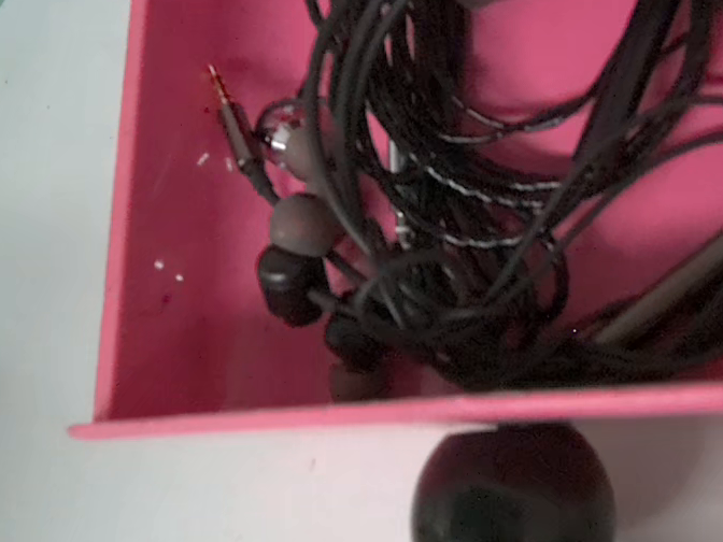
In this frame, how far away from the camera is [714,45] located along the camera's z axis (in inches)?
4.46

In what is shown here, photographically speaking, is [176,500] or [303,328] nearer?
[303,328]

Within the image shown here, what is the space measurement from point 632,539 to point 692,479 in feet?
0.048

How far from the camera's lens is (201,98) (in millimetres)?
175

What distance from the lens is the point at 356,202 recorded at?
0.135m

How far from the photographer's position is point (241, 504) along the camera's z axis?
0.597ft

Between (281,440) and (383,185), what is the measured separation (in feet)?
0.222

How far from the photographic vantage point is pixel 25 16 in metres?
0.322

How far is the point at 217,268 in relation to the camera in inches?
6.74

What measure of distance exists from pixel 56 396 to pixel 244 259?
101 millimetres

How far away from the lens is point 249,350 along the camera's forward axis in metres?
0.169

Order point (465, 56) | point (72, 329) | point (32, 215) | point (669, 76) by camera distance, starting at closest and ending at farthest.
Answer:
1. point (669, 76)
2. point (465, 56)
3. point (72, 329)
4. point (32, 215)

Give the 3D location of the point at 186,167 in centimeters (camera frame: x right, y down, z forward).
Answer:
(-3.5, -2.1, 17.0)

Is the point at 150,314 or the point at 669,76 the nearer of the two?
the point at 669,76

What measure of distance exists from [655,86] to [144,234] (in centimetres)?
10.6

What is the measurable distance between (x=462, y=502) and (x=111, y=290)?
88 mm

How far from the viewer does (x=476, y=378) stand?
12.2 cm

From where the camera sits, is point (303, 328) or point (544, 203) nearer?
point (544, 203)

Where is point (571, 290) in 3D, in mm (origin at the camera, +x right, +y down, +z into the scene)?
(38, 3, 123)

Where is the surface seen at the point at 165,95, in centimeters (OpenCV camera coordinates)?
(-3.9, -3.5, 17.0)

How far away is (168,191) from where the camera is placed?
16.7cm

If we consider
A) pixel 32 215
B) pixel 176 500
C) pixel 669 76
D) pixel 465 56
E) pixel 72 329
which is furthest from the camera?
pixel 32 215

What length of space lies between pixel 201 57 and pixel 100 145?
99mm
